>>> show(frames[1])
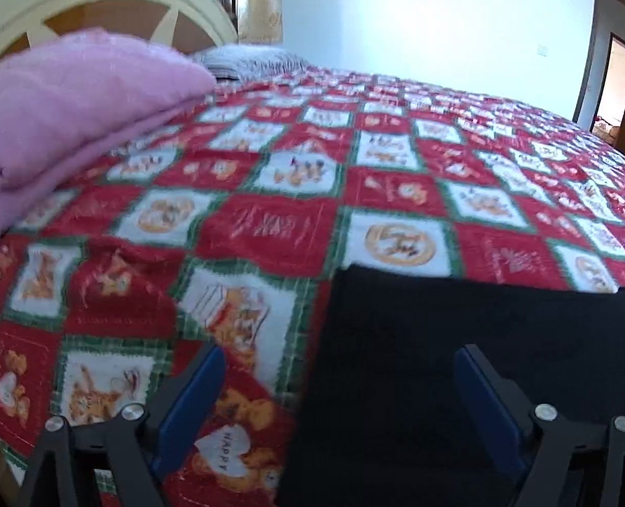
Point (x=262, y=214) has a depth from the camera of 24.6 centimetres.
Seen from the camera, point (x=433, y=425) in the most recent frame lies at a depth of 11.4 centimetres.
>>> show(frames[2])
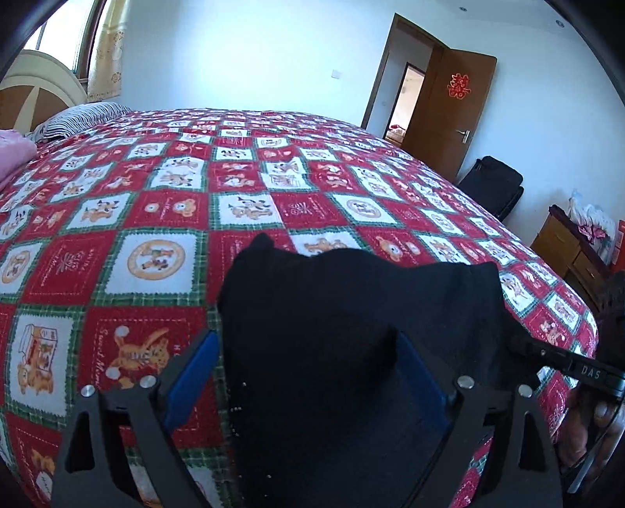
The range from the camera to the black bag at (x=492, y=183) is 160.4 centimetres.
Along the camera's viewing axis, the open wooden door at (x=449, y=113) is 188.2 centimetres out.
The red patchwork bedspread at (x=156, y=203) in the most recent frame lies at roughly 23.5 centimetres from the camera.
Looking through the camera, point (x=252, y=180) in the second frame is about 34.5 centimetres away.
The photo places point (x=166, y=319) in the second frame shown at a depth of 14.0 centimetres.
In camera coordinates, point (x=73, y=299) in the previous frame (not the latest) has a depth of 17.2 centimetres.
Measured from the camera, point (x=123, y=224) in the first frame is 23.1 centimetres away.
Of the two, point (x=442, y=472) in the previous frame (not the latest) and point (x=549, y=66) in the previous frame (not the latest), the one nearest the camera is point (x=442, y=472) in the previous frame (not the latest).
